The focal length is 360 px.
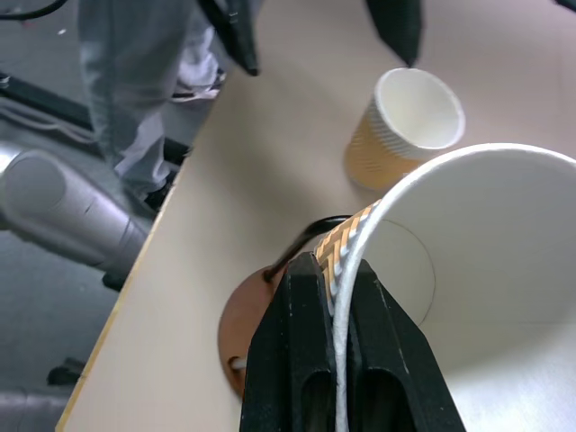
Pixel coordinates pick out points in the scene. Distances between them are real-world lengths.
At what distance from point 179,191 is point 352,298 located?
0.24 metres

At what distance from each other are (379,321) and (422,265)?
0.08m

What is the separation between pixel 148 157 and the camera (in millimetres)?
879

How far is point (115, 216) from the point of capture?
0.43 m

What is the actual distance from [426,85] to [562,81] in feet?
1.13

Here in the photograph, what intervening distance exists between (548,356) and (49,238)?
422 millimetres

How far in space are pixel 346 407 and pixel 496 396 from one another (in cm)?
8.4

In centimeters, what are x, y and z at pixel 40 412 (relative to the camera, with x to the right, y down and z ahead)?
(-29.3, 23.6, 42.7)

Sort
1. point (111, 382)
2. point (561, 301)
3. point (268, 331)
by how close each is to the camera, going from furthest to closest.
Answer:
point (111, 382) → point (561, 301) → point (268, 331)

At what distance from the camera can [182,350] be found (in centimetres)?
24.5

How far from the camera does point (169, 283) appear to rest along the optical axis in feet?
0.85

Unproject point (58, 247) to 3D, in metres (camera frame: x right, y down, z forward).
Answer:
(-0.248, 0.033, 0.390)

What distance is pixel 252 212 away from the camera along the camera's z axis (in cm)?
29.6

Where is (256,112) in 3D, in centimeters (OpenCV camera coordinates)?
(-2.4, -9.8, 33.2)

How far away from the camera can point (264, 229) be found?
29.4 cm

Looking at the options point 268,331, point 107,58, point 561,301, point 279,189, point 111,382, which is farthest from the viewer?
point 107,58

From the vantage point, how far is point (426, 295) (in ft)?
0.47

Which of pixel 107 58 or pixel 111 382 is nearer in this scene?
pixel 111 382

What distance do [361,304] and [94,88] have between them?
761 millimetres

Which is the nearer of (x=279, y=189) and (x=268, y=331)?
(x=268, y=331)

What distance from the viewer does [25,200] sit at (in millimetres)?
337

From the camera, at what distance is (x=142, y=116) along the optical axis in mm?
744

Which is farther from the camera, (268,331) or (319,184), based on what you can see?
(319,184)
